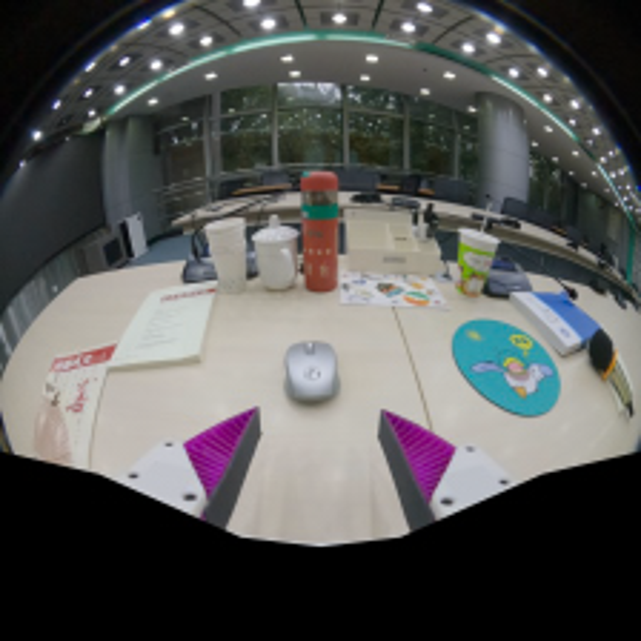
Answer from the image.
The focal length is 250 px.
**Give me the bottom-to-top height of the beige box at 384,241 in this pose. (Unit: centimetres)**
Roughly 10.8 cm.

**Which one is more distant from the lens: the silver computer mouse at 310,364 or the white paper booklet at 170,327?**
The white paper booklet.

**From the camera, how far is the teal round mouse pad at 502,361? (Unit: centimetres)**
Roughly 30.1 cm.

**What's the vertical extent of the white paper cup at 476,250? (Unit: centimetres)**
Roughly 13.3 cm.

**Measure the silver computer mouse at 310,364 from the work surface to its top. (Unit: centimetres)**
Roughly 3.2 cm.

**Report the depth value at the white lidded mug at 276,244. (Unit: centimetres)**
Roughly 41.9 cm.

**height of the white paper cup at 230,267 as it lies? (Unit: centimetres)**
Roughly 8.5 cm.

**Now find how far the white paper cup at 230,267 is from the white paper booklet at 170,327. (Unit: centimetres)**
Roughly 16.2 cm.

